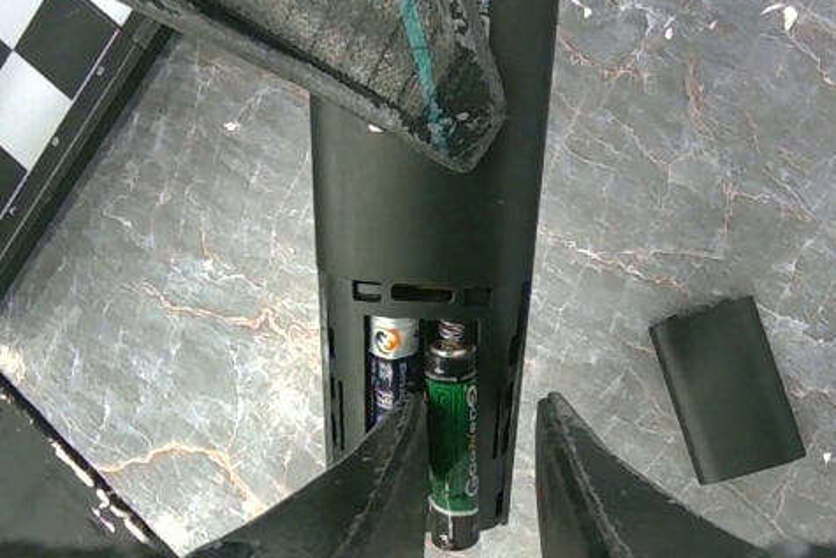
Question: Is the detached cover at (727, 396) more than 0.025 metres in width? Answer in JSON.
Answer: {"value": true}

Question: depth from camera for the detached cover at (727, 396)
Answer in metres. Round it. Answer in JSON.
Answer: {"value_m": 0.28}

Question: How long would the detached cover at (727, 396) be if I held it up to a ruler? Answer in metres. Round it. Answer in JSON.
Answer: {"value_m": 0.06}

